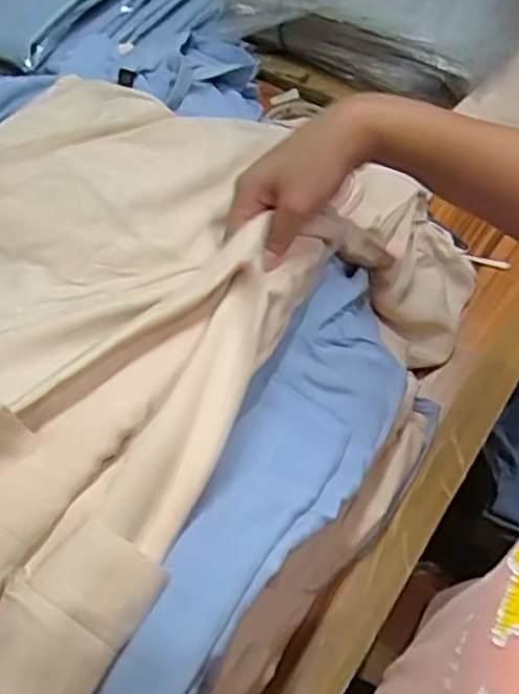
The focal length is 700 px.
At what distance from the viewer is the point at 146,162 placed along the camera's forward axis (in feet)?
1.60

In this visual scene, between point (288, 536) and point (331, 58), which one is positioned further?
point (331, 58)

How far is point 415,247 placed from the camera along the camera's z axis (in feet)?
2.05

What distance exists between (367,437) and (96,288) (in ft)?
0.68

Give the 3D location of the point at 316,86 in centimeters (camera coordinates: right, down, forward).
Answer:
(6.8, -31.0, 81.7)

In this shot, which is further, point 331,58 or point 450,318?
point 331,58

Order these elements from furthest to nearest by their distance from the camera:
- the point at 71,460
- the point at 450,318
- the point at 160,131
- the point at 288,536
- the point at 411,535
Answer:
1. the point at 450,318
2. the point at 411,535
3. the point at 160,131
4. the point at 288,536
5. the point at 71,460

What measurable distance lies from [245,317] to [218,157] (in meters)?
0.14

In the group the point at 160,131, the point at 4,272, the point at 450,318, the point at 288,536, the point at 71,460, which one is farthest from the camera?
the point at 450,318

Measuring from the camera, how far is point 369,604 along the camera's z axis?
52.5 cm

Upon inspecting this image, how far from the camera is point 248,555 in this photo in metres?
0.38

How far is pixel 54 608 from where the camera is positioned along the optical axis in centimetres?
32.4

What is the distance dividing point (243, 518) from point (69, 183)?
24.9 cm

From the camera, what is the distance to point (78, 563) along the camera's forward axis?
332mm

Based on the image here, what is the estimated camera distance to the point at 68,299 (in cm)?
43.8

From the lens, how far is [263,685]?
17.12 inches

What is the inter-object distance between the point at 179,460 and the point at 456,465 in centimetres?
29.4

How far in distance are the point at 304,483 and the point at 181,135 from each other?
260 millimetres

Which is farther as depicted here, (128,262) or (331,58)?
(331,58)

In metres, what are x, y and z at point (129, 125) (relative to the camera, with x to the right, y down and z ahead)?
(-0.094, -0.160, 0.494)

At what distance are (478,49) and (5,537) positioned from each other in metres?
0.70

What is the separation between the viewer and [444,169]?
41.2cm

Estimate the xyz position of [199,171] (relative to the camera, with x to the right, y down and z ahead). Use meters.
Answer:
(-0.044, -0.126, 0.498)
